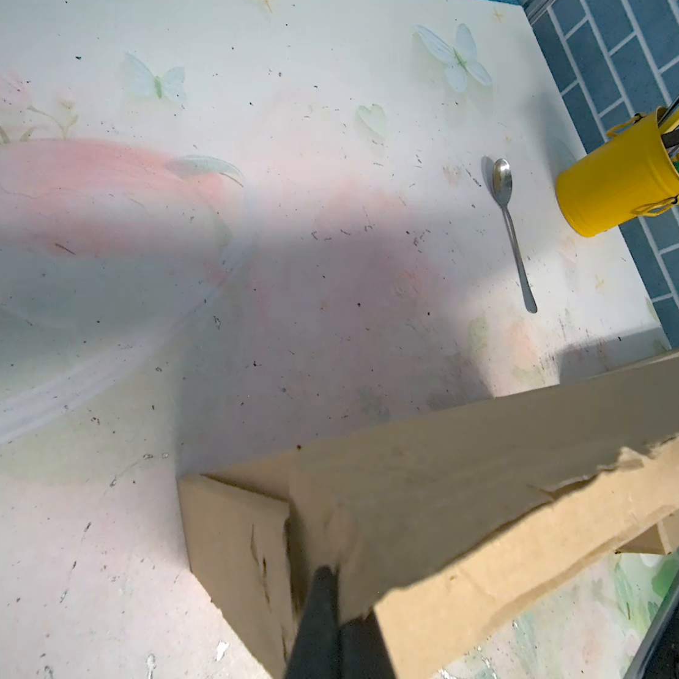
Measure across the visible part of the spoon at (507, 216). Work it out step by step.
Physical size ≈ 15.4 cm
Edge pixels: (497, 160), (524, 305)
Size in pixels = √((524 − 497)² + (305 − 160)²) = 147 px
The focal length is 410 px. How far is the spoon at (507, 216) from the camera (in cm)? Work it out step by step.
Depth = focal length × physical size ÷ size in pixels = 410 × 15.4 ÷ 147 = 43.0 cm
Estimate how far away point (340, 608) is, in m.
0.078
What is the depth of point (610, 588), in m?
0.415
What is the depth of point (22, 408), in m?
0.218
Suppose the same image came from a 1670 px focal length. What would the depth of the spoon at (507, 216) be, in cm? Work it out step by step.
Depth = focal length × physical size ÷ size in pixels = 1670 × 15.4 ÷ 147 = 175.0 cm
